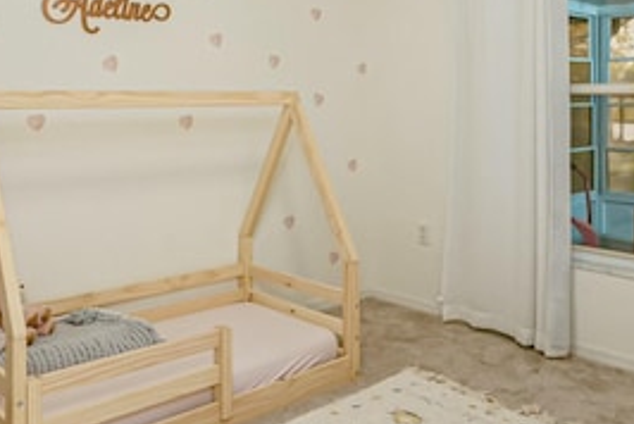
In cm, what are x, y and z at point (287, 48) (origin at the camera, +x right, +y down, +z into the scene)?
(-16, -86, 369)

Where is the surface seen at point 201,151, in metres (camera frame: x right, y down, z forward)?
(-0.54, -0.30, 3.39)

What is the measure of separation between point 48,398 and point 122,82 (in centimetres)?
133

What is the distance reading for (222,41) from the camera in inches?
134

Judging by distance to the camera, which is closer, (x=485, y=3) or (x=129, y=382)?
(x=129, y=382)

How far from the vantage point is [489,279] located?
362 centimetres

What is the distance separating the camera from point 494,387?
304 centimetres

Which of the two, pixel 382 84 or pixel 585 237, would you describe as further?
pixel 382 84

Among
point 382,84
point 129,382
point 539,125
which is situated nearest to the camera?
point 129,382

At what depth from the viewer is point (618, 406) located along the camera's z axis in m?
2.87

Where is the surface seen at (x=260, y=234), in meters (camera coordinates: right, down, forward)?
(-0.28, 0.09, 3.70)

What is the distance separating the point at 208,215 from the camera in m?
3.46

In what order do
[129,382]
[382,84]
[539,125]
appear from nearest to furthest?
[129,382] < [539,125] < [382,84]

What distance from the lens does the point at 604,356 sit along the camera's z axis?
3.29m

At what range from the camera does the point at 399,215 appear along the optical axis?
13.5 feet

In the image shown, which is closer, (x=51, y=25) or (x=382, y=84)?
(x=51, y=25)

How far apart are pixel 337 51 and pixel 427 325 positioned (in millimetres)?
1512

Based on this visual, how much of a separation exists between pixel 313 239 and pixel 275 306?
0.66 m

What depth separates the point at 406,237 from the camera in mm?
4088

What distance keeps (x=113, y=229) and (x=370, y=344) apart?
1281 mm

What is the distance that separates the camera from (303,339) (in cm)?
299

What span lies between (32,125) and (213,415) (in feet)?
4.23

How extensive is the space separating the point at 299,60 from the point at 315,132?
1.30ft
